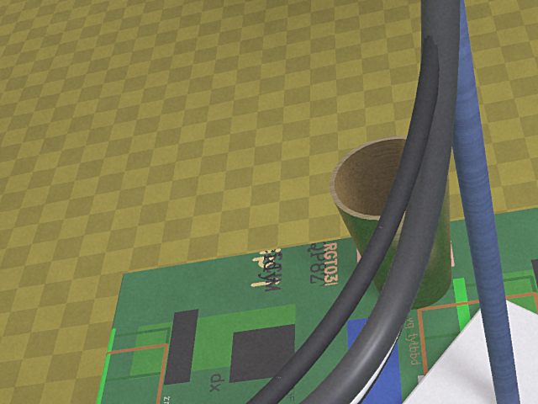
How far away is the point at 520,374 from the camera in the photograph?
46.6 cm

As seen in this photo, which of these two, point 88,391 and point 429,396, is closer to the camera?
point 429,396

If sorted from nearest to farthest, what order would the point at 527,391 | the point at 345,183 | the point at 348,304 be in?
the point at 348,304 → the point at 527,391 → the point at 345,183

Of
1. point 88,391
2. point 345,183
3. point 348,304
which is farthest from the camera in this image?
point 88,391

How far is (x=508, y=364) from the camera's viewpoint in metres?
0.419

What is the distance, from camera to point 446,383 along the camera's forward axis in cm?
47.5

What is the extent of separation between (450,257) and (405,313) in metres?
0.206

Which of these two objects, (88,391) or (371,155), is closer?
(371,155)

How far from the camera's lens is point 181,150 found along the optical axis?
1.844 metres

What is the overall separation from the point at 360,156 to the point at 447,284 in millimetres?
97

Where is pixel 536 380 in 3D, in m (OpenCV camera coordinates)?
(0.143, 0.095, 0.461)

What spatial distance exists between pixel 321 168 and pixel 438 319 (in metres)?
1.163

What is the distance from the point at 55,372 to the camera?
149.6 centimetres

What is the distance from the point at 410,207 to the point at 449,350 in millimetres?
196

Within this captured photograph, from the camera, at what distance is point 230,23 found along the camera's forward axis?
2.158 m

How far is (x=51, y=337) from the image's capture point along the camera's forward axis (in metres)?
1.558

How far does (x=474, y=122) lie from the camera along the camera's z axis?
31.6 centimetres

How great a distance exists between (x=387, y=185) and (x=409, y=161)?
0.232m

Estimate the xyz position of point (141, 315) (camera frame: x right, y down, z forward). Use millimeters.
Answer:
(-88, 78, 595)

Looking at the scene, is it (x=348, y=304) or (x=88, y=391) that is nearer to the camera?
(x=348, y=304)

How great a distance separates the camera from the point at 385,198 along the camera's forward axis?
0.537 meters

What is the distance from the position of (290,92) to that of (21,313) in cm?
73.0

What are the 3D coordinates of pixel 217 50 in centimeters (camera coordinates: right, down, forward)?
(-12.5, -36.5, 208.4)
